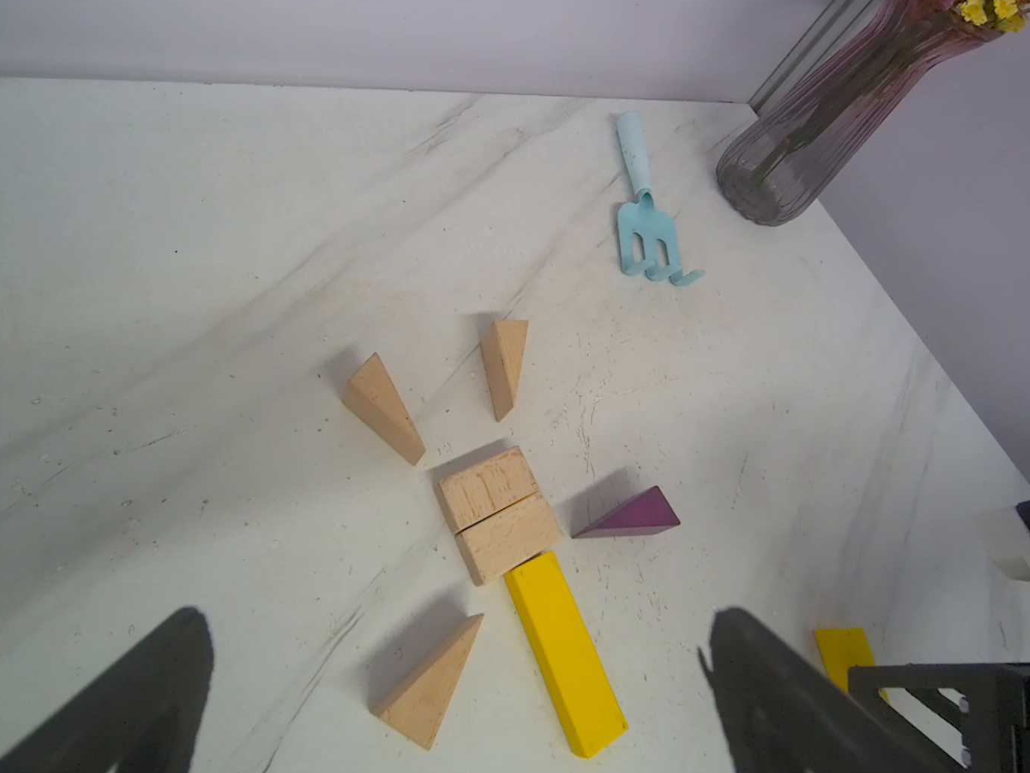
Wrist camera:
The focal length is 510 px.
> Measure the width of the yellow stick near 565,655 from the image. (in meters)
0.033 m
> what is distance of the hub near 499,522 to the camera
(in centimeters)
30.0 cm
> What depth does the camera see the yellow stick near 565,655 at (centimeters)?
28.0 cm
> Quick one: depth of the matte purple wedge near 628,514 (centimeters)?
31.6 cm
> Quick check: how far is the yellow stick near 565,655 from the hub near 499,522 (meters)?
0.074 m
